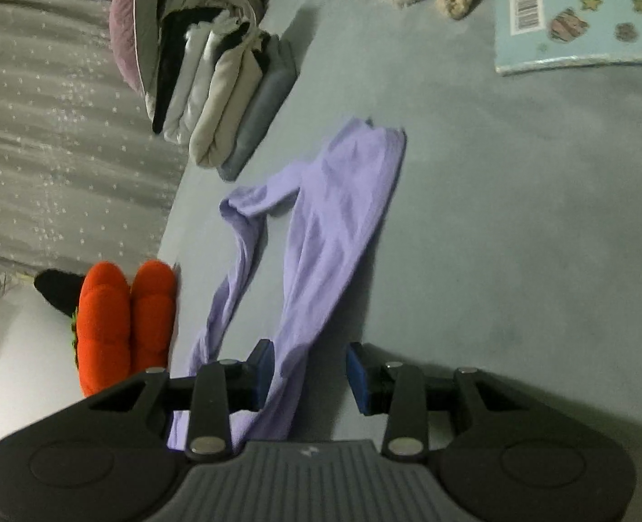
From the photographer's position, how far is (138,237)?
7.961 ft

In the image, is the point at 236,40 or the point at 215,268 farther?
the point at 215,268

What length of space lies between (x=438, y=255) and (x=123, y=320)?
691mm

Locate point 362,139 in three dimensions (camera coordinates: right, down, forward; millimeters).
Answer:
(25, -72, 191)

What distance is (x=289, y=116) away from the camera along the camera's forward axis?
0.35 metres

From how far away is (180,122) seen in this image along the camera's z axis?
1.363ft

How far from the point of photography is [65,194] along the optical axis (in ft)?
6.72

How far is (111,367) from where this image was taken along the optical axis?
57.6 centimetres

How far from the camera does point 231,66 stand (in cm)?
34.2

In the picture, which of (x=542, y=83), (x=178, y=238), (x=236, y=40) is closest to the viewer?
(x=542, y=83)

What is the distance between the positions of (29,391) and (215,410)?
8.660 ft

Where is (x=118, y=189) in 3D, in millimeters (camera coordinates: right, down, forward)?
(-1538, -555, 2207)

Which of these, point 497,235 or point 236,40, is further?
point 236,40

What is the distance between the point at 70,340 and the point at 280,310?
2794mm

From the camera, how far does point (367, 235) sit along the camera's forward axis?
0.565 ft

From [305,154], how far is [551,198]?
221 millimetres

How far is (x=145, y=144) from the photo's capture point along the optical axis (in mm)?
2129

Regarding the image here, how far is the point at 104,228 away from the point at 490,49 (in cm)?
283.6

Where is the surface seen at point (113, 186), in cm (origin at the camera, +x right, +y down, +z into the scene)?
(-157.6, -57.9, 217.9)

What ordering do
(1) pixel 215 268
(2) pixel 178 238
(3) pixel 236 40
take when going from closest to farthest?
1. (3) pixel 236 40
2. (1) pixel 215 268
3. (2) pixel 178 238

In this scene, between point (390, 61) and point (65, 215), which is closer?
point (390, 61)

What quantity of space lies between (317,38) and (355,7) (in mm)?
77

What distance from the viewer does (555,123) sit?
0.09 m
